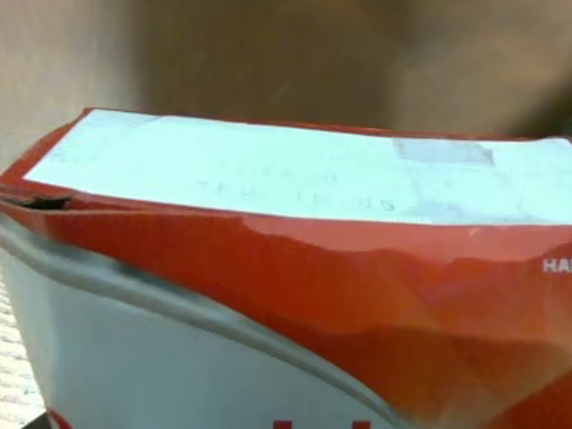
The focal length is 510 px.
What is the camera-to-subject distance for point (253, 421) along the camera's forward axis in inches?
2.11

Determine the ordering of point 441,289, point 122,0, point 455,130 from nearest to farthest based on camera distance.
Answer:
point 441,289 < point 122,0 < point 455,130

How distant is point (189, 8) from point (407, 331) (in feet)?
0.357

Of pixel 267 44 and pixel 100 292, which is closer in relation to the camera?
pixel 100 292

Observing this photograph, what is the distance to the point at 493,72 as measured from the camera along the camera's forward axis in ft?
0.468

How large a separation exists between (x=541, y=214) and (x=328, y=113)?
9.4 cm

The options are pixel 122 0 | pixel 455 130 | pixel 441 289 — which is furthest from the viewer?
pixel 455 130

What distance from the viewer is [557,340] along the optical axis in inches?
2.05

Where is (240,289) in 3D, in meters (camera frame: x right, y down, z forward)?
(-0.004, 0.007, 0.049)

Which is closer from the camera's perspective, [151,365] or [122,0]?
[151,365]

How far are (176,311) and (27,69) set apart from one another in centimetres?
10.9

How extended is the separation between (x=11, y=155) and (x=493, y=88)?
0.446 feet

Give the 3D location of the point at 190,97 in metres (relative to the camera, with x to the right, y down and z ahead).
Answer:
(-0.026, -0.032, 0.137)

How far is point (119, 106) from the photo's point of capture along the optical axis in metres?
0.137

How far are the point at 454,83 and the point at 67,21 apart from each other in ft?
0.344

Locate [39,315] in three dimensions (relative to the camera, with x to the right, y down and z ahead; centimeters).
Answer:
(-2.5, 1.0, 5.2)

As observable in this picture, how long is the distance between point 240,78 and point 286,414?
0.336ft

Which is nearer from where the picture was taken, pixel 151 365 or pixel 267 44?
pixel 151 365

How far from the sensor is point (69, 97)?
13.4cm

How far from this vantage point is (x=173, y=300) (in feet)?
0.162

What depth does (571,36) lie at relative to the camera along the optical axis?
0.141m

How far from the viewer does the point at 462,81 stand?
0.143m

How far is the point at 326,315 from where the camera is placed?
49 mm
